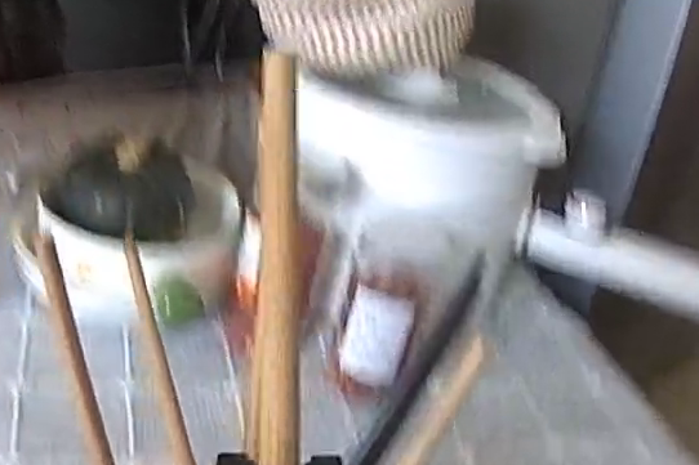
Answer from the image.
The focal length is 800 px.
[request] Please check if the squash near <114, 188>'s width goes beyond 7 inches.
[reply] nope
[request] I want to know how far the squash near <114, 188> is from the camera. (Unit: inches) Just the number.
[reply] 21.0
